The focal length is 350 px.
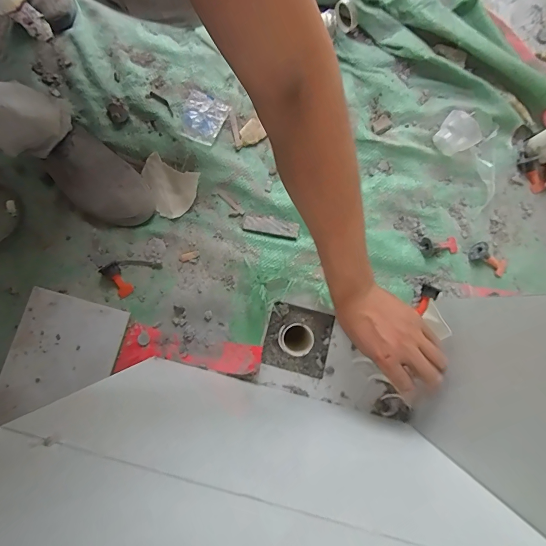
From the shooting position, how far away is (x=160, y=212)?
1.895ft

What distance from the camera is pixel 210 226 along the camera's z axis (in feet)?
1.887

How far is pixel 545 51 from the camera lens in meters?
0.633

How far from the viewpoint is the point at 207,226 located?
575mm

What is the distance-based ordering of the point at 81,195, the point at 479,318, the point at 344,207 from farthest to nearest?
the point at 81,195
the point at 479,318
the point at 344,207

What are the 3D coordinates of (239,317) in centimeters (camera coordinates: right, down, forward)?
(-5.4, 6.9, 56.5)

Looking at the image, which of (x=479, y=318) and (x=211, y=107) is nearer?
(x=479, y=318)

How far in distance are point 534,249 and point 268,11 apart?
578 mm

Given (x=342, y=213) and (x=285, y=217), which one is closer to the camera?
(x=342, y=213)

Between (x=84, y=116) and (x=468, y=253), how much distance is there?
69.4 centimetres

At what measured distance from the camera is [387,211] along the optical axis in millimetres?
588

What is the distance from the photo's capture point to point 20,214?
0.576 metres

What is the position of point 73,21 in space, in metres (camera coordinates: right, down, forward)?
(-0.375, -0.471, 0.611)

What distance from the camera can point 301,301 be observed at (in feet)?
1.865

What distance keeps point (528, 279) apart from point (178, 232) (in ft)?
1.865

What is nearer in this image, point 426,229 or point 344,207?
point 344,207

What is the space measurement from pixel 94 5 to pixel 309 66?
0.603 metres

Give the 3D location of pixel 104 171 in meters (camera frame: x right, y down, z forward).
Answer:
(-0.263, -0.159, 0.529)

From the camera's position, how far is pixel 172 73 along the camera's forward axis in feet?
2.008

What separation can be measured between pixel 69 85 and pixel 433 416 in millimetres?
793

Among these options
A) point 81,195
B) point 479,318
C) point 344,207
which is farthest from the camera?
point 81,195

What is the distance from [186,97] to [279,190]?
0.241 m

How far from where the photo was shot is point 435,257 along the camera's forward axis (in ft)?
1.904
